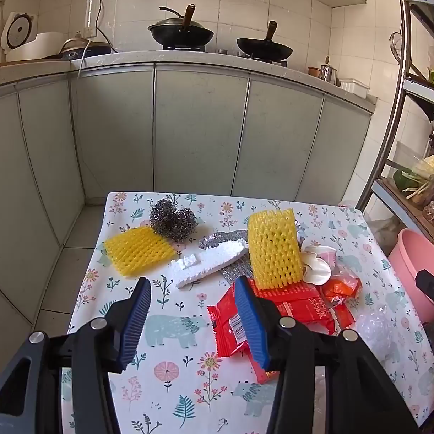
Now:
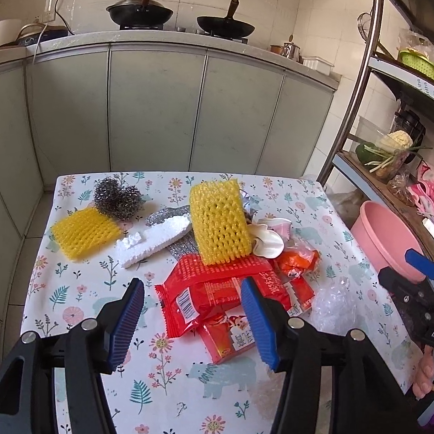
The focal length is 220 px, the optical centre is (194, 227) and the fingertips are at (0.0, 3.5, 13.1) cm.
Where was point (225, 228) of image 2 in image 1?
[281, 255]
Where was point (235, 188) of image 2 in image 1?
[291, 217]
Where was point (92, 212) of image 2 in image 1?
[146, 231]
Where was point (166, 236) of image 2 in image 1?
[220, 259]
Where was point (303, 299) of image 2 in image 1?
[344, 325]
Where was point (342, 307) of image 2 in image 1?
[380, 333]
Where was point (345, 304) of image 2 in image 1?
[383, 330]
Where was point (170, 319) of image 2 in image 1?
[221, 339]
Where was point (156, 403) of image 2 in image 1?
[198, 419]
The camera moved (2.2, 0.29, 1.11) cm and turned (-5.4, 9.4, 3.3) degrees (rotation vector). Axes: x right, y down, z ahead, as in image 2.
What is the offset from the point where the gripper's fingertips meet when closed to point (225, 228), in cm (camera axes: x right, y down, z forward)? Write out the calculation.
Same point in image 1: (281, 255)
Lens distortion: too large to triangulate
Depth ≈ 20.1 cm
Right of the camera = (x − centre x) × depth ÷ focal length = (225 − 194) × 20.1 ÷ 220 = 2.8 cm
Down from the camera = (y − centre y) × depth ÷ focal length = (228 − 227) × 20.1 ÷ 220 = 0.1 cm
From the fingertips = (right, down, depth) − fingertips = (2.8, 0.1, 20.1) − (0.0, 3.5, 13.1) = (2.8, -3.4, 7.0) cm
Between the fingers? no
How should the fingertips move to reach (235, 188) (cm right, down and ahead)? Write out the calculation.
Same point in image 1: (291, 217)
Lens distortion: too large to triangulate
Depth ≈ 20.3 cm
Right of the camera ≈ 3.9 cm
Down from the camera ≈ -3.7 cm
From the fingertips = (right, down, depth) − fingertips = (3.9, -3.7, 20.3) − (0.0, 3.5, 13.1) = (3.9, -7.2, 7.2) cm
Between the fingers? no
